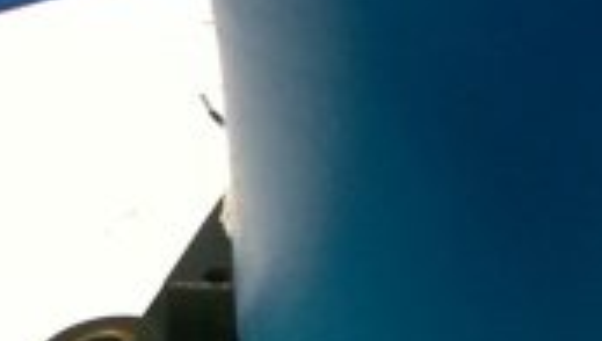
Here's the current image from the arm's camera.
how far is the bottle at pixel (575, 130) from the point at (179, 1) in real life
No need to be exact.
It's about 36 centimeters.
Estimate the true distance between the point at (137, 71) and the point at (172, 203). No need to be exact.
10 centimeters or so.
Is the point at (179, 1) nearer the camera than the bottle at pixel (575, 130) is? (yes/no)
No
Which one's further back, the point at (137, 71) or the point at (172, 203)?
The point at (137, 71) is deeper.
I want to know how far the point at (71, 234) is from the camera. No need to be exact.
Approximately 23 centimeters.
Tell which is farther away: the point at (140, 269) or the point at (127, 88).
That would be the point at (127, 88).
